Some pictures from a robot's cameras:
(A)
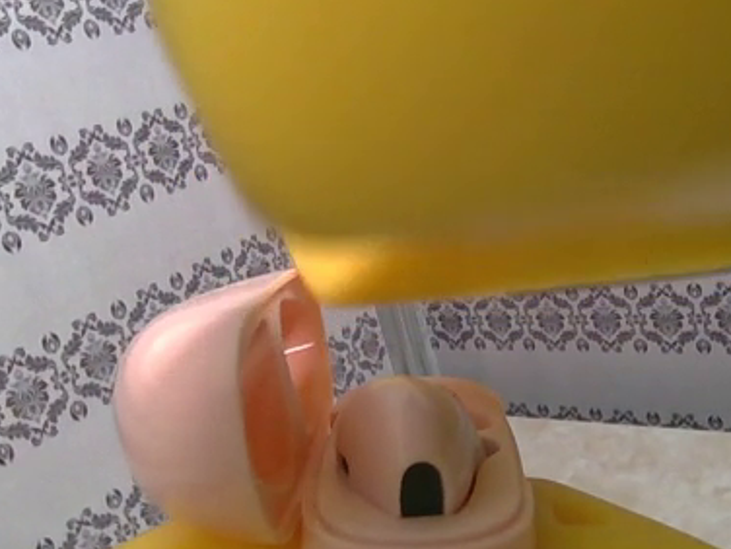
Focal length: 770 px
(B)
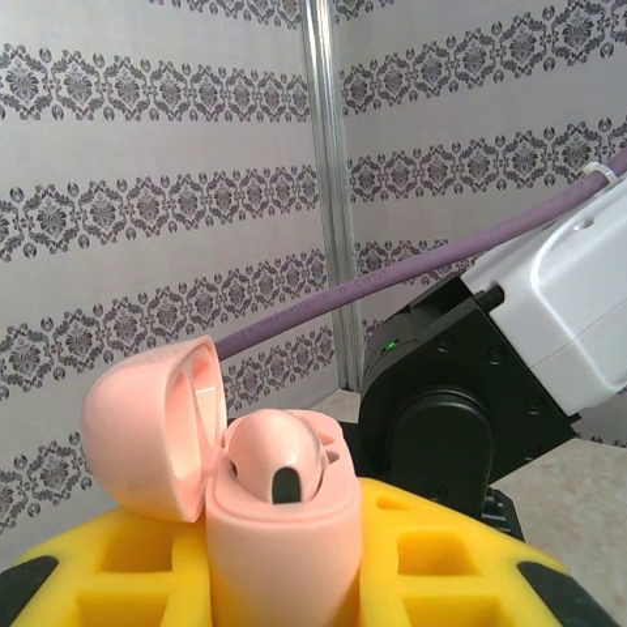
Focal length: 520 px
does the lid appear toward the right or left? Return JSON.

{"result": "left"}

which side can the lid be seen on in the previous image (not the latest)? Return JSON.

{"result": "left"}

